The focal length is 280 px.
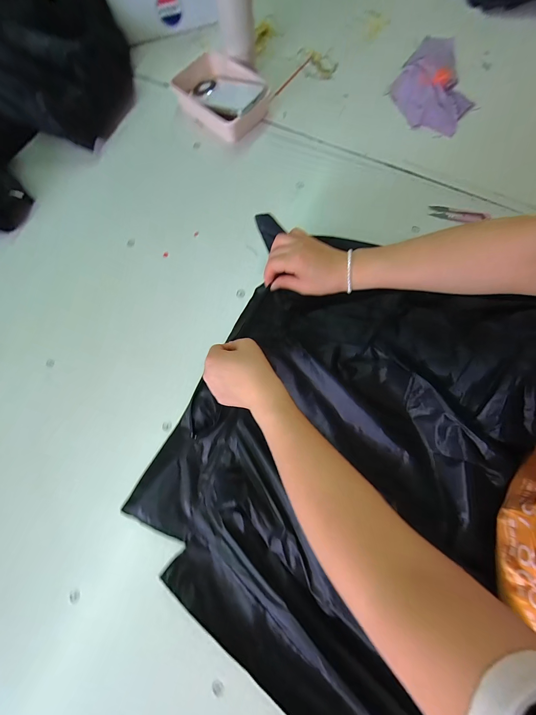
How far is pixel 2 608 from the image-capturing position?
395mm

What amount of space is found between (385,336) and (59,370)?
58.0 centimetres

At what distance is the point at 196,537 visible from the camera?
0.39m

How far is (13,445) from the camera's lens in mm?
464

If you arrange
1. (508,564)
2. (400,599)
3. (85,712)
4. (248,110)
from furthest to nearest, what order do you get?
(248,110), (85,712), (508,564), (400,599)

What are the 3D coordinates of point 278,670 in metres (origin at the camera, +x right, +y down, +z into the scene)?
(0.013, 0.378, 0.344)

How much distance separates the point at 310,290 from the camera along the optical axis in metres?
0.39

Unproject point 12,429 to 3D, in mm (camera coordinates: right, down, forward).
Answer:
(-422, 119, 470)

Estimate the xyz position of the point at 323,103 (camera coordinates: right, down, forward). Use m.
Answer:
(0.122, -0.560, 0.626)

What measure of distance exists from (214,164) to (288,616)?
2.405 ft

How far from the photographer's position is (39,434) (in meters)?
0.48

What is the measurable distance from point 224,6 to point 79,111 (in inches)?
12.48

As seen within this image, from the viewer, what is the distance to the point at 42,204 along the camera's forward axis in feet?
1.79

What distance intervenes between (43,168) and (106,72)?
228mm

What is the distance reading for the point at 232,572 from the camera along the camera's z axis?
0.38m

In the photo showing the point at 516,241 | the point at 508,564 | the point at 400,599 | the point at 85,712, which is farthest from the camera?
the point at 85,712

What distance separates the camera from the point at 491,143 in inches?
31.82

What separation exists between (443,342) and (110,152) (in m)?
0.71

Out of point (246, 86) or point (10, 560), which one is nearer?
point (10, 560)

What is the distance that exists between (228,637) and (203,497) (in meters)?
0.16

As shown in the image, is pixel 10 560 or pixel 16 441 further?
pixel 16 441

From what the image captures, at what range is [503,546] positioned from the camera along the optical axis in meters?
0.34

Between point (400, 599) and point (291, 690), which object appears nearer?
point (400, 599)
